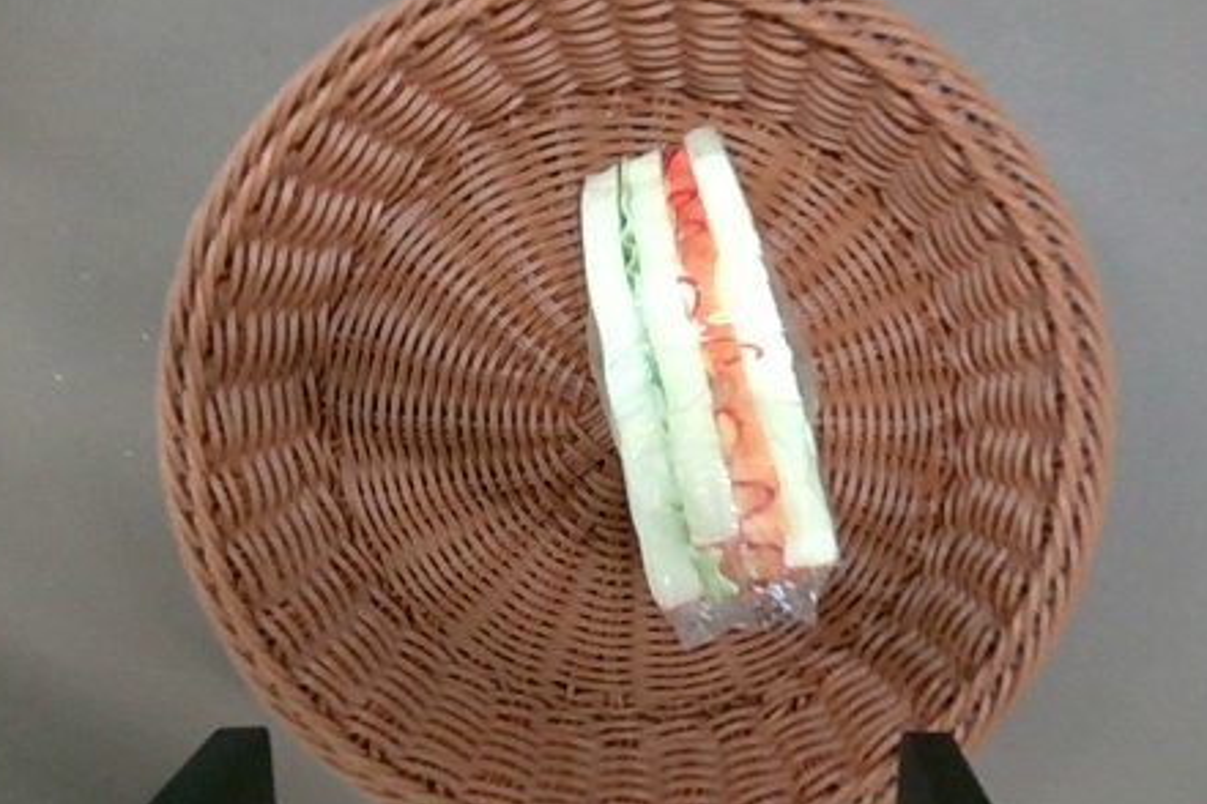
Q: To pick up the basket @ 392,559, how wide is it across (cm)? Format: JSON
A: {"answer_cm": 28.7}
Q: Compute the depth of the sandwich @ 707,381 in camera coordinates. Measure in cm. Format: JSON
A: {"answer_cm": 26.6}
